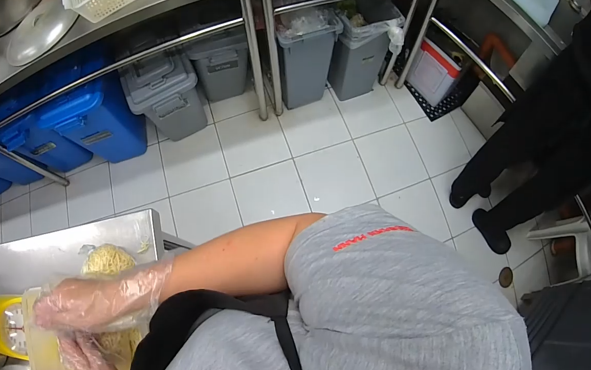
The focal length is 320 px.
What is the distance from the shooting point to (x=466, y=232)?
1332 millimetres

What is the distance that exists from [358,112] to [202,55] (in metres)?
0.798

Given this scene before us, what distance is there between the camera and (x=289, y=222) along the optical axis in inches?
12.29

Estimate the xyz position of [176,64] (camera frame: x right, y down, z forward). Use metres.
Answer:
(-0.435, -0.461, 1.070)

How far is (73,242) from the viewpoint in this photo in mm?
487

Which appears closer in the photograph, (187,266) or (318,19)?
(187,266)

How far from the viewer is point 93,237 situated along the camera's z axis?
49.5cm

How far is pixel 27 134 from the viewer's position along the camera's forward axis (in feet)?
3.169

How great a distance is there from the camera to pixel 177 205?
4.507 feet

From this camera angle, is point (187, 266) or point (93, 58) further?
point (93, 58)

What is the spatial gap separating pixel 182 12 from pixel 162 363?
1.287m

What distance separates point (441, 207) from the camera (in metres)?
1.384

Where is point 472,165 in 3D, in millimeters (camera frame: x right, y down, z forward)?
(815, -79, 1263)

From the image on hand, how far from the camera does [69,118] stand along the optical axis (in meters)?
0.912

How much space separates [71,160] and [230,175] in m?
0.853

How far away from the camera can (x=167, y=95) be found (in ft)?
3.442

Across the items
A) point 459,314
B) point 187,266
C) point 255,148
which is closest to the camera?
point 459,314

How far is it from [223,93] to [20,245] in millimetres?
1165

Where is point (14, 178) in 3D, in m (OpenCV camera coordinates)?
(-1.626, -0.025, 1.298)

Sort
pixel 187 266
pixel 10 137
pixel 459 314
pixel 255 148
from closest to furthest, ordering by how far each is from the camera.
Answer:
1. pixel 459 314
2. pixel 187 266
3. pixel 10 137
4. pixel 255 148

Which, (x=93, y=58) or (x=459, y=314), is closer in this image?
(x=459, y=314)

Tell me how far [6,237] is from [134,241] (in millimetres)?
1654

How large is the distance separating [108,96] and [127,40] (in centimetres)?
31.2
